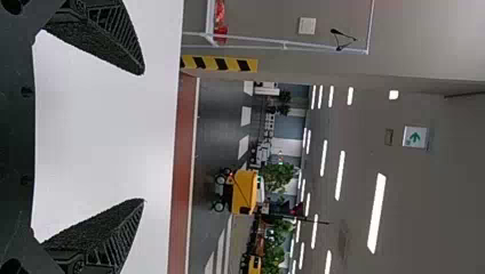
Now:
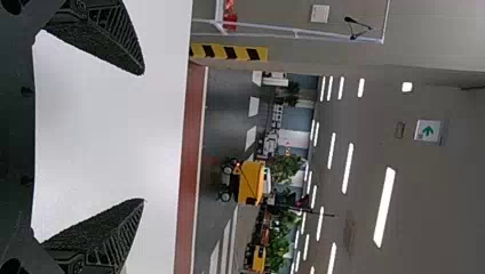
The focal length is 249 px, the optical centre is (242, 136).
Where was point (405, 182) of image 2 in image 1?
[396, 187]
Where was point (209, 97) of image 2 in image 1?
[201, 107]
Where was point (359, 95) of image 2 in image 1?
[349, 103]
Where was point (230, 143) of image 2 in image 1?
[223, 152]
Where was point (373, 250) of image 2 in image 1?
[368, 256]
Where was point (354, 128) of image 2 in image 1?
[345, 136]
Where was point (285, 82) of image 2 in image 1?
[276, 92]
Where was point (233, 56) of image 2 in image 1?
[224, 67]
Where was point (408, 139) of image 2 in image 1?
[397, 146]
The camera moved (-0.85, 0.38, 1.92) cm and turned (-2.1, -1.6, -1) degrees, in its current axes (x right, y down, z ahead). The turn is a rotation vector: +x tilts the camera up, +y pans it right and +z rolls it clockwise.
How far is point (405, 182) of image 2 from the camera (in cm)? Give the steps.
Same point in image 1: (396, 187)
Lens distortion: small
Without the rotation = (396, 187) rotated by (2.1, 1.6, 1) degrees = (404, 181)
Disparity in x = 404 - 405 = -1 px, too small to triangulate
Depth ≈ 330.0 cm
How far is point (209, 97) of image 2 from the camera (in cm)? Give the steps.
Same point in image 1: (201, 107)
Lens distortion: small
Without the rotation = (201, 107) rotated by (2.1, 1.6, 1) degrees = (209, 97)
Disparity in x = 209 - 209 = 0 px, too small to triangulate
Depth ≈ 345.2 cm
